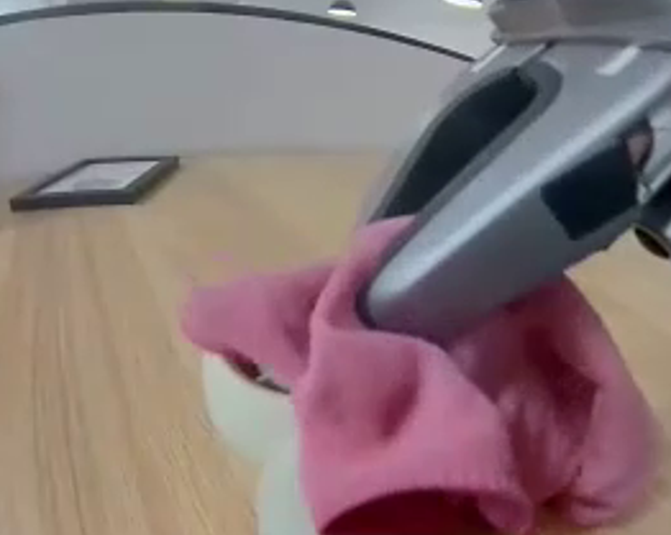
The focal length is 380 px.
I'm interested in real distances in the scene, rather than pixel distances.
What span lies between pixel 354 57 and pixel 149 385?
764 mm

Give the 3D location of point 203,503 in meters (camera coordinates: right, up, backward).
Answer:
(-0.049, -0.082, -0.117)

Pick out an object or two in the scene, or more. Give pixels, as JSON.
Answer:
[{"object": "pink cloth", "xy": [434, 408]}]

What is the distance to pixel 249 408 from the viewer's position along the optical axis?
12.1cm

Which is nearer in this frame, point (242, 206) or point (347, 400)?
point (347, 400)

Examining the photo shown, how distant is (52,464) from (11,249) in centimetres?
27.1

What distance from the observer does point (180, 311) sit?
22.9 cm

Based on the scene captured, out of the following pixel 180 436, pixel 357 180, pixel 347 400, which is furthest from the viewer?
pixel 357 180

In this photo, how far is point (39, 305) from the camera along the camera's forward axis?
222mm

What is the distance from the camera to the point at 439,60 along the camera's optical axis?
2.795 ft

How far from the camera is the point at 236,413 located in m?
0.12

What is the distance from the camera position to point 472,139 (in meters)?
0.13

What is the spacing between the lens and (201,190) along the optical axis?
1.535 feet

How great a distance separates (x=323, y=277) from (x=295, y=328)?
0.69 inches

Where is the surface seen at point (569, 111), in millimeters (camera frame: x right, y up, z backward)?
(55, 41, -87)

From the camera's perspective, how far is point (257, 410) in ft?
0.39

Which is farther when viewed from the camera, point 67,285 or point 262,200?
point 262,200

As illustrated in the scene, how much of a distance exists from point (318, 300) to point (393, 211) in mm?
38
